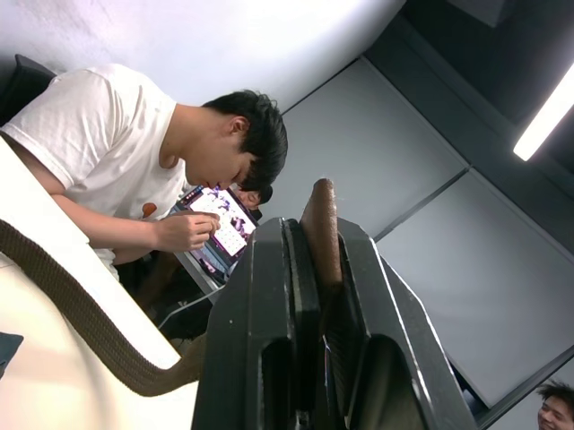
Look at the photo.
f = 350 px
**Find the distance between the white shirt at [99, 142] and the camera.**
63.8 cm

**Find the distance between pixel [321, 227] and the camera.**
7.1 cm

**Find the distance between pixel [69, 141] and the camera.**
59.8 cm

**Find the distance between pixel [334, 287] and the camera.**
6.5 cm

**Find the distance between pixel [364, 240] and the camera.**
7.5 cm

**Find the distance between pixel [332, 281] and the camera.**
6.5 cm

